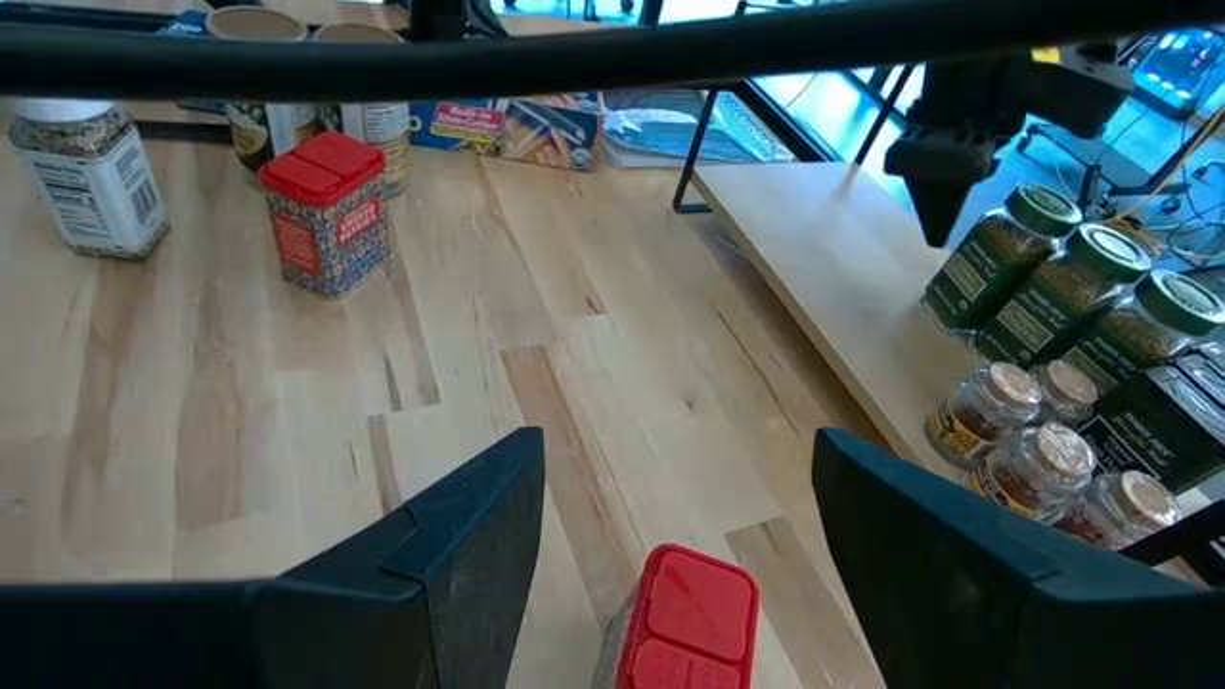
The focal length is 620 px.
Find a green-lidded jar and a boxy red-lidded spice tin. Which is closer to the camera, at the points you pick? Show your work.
Green-lidded jar: at (1009, 242), depth ≈ 41.3 cm
Boxy red-lidded spice tin: at (320, 180), depth ≈ 35.4 cm
Depths: 35.4 < 41.3
Closer to the camera: boxy red-lidded spice tin
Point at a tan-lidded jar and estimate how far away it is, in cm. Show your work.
Position in the image: (992, 404)
Edge pixels: (936, 450), (1029, 373)
Size in the image = sqrt((1029 - 936)^2 + (450 - 373)^2) = 121 px
Physical size ≈ 6.7 cm
Depth = focal length * physical size / size in the image = 620 * 6.7 / 121 = 34.3 cm
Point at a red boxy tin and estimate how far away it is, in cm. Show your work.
Position in the image: (691, 630)
Edge pixels: (628, 617), (757, 617)
Size in the image = 757 - 628 = 129 px
Physical size ≈ 5.0 cm
Depth = focal length * physical size / size in the image = 620 * 5.0 / 129 = 24.0 cm
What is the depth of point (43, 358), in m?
0.33
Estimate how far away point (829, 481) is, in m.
0.10
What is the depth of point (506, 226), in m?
0.50
